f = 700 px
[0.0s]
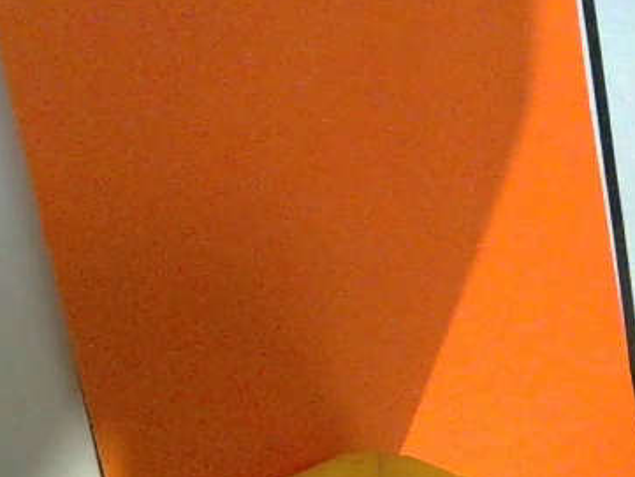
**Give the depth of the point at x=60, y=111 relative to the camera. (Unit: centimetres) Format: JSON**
{"value_cm": 7.4}

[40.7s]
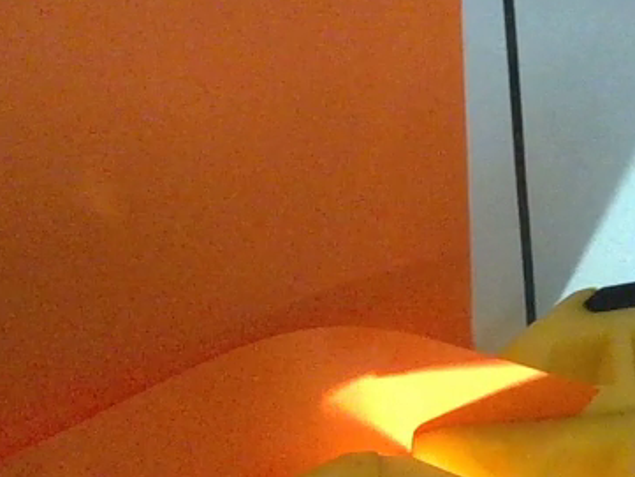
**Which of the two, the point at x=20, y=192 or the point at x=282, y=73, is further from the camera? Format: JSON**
{"value": "point at x=282, y=73"}

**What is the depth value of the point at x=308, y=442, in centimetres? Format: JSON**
{"value_cm": 9.5}

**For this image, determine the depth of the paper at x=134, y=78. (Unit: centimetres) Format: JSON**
{"value_cm": 7.9}

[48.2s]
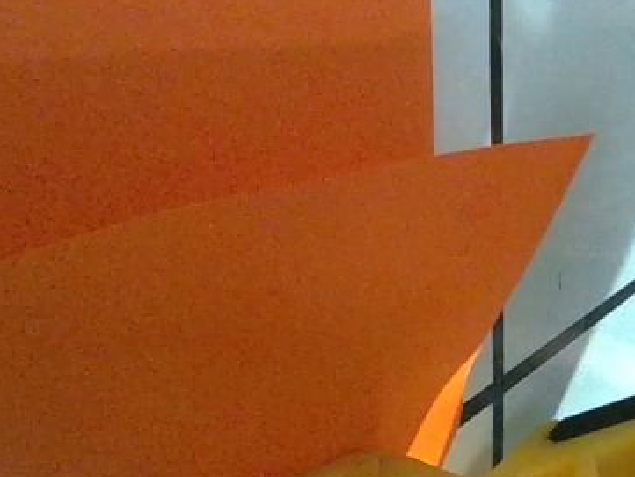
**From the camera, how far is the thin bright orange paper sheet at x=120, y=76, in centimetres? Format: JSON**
{"value_cm": 6.5}

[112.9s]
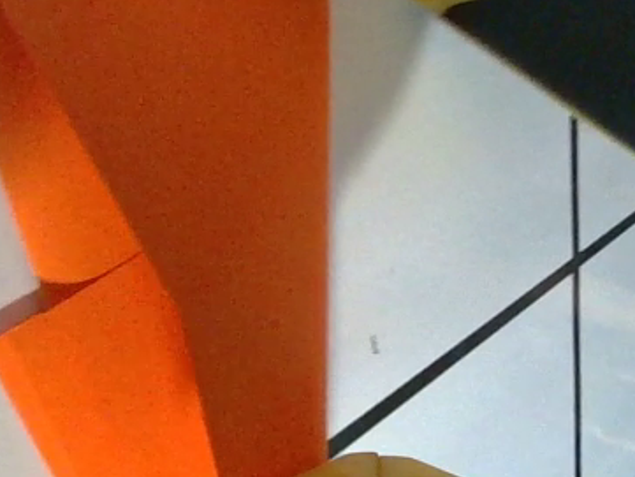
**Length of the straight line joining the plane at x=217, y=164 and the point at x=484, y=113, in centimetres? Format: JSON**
{"value_cm": 6.4}

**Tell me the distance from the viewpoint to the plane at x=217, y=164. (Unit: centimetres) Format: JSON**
{"value_cm": 9.2}

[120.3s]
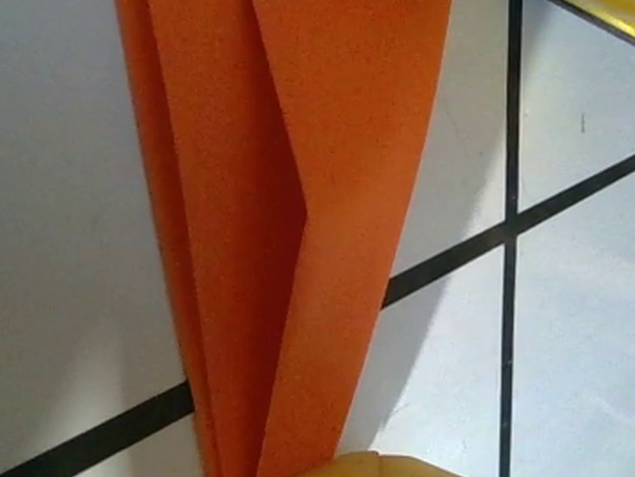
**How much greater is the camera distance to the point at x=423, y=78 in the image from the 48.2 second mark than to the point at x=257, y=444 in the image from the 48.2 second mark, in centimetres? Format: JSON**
{"value_cm": 2.1}

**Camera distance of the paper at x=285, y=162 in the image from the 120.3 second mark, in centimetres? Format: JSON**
{"value_cm": 7.5}

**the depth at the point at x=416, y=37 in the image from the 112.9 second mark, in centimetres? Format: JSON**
{"value_cm": 11.6}

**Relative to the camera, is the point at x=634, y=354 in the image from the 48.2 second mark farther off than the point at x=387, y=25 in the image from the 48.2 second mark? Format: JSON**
{"value": true}

